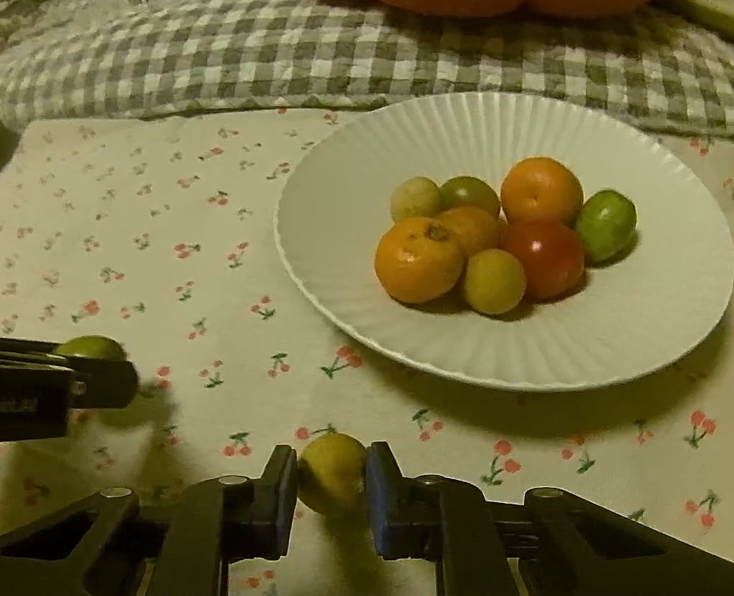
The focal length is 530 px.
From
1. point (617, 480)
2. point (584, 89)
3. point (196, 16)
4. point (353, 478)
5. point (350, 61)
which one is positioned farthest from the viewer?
point (196, 16)

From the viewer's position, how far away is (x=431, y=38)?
370 mm

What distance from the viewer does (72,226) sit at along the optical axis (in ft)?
1.071

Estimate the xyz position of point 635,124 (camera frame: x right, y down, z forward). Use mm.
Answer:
(184, -120, 319)

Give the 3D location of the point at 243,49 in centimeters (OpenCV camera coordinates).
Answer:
(-9.8, -20.4, 39.5)

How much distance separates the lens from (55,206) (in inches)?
13.75

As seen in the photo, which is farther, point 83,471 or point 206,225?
point 206,225

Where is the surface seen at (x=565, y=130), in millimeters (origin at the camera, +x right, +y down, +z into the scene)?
(116, -99, 287)

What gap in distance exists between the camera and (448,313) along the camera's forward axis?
8.51 inches

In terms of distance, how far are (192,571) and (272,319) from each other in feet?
0.602

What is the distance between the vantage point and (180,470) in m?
0.194

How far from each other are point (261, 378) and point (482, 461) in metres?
0.098

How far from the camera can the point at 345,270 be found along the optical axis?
225 millimetres

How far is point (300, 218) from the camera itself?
0.240m

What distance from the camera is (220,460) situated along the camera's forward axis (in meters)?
0.196

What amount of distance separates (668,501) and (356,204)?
0.642 ft

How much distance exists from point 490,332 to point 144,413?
151 millimetres

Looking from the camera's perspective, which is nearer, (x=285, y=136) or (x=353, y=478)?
(x=353, y=478)

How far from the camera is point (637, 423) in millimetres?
189

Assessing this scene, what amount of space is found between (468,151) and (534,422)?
0.544ft

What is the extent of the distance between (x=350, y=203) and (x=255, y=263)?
57 mm

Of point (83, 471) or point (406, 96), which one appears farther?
point (406, 96)

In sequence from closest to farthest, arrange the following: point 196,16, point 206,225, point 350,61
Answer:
point 206,225 < point 350,61 < point 196,16
